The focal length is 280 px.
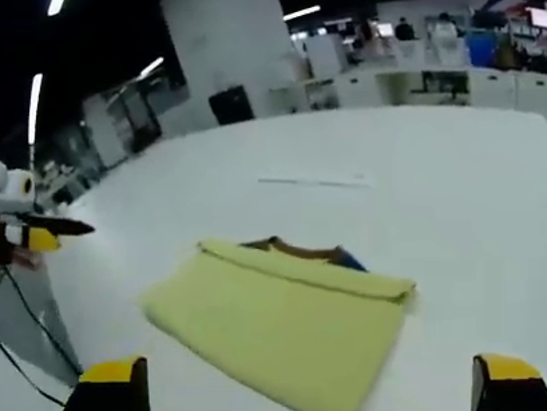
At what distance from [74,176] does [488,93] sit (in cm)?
667.0

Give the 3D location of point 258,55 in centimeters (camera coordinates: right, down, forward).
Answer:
(-22.3, -180.4, 308.1)

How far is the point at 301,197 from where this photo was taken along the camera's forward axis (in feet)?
1.87

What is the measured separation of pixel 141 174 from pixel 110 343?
1.14 m

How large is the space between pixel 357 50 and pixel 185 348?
5296mm

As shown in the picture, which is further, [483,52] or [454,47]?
[454,47]

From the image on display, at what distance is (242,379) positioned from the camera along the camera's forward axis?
26.4cm

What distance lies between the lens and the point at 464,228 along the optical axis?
33.9 cm

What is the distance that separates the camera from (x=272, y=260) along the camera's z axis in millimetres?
413

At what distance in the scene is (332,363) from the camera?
0.25 m

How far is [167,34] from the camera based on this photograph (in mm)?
3109

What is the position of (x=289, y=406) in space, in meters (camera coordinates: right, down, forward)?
(0.010, 0.190, 0.222)

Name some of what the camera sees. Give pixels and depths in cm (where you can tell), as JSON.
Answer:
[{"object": "strip", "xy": [312, 182], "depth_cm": 60.8}, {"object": "cable", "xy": [46, 331]}]

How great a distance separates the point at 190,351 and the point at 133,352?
11.2 centimetres

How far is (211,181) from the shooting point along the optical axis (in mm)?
832

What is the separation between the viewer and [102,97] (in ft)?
17.68

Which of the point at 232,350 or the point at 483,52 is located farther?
the point at 483,52

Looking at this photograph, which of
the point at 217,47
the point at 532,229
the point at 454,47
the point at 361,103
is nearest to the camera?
the point at 532,229
